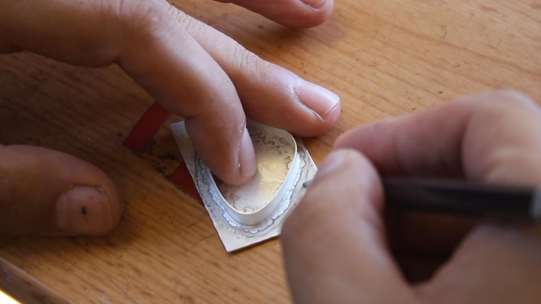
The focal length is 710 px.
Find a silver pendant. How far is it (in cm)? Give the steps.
Location: (258, 193)
Edge pixels: (206, 208), (311, 158)
Span in the image = sqrt((311 - 206)^2 + (208 - 158)^2) = 116 px
Real span: about 3.2 cm
Depth = focal length * real span / span in the image = 710 * 3.2 / 116 = 19.6 cm
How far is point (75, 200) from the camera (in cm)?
18.3
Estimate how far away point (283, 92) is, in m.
0.200
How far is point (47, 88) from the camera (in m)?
0.213
